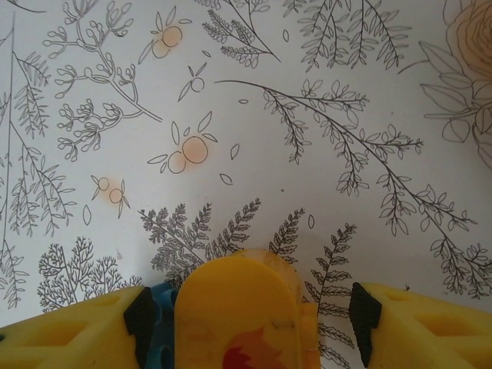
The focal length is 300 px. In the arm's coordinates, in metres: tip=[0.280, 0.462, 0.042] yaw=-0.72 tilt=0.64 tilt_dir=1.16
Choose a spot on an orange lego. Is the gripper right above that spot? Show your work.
Orange lego: at (241, 317)
Where the gripper would land: (252, 298)
Error right in the picture ≈ -0.002 m
Error up in the picture ≈ -0.004 m
Picture right, in the arm's axes = (cos(yaw), sin(yaw)) = (cos(-0.72), sin(-0.72)) = (0.752, -0.659)
Picture up, in the arm's axes = (-sin(yaw), cos(yaw)) = (0.659, 0.752)
Move = error right × picture right + error up × picture up = -0.002 × (0.752, -0.659) + (-0.004) × (0.659, 0.752) = (-0.004, -0.002) m
Goal = tip + move = (0.280, 0.462) + (-0.004, -0.002) = (0.276, 0.460) m
Distance to move = √((-0.004)² + (-0.002)²) = 0.004 m
Lined up (within 0.02 m)? 0.004 < 0.02, so yes
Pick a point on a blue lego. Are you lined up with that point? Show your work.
Blue lego: at (159, 357)
Where the gripper would land: (252, 298)
Error right in the picture ≈ -0.032 m
Error up in the picture ≈ -0.020 m
Picture right, in the arm's axes = (cos(yaw), sin(yaw)) = (cos(-0.72), sin(-0.72)) = (0.752, -0.659)
Picture up, in the arm's axes = (-sin(yaw), cos(yaw)) = (0.659, 0.752)
Move = error right × picture right + error up × picture up = -0.032 × (0.752, -0.659) + (-0.020) × (0.659, 0.752) = (-0.037, 0.006) m
Goal = tip + move = (0.280, 0.462) + (-0.037, 0.006) = (0.243, 0.468) m
Distance to move = √((-0.037)² + 0.006²) = 0.037 m
Lined up (within 0.02 m)? 0.037 ≥ 0.02, so no
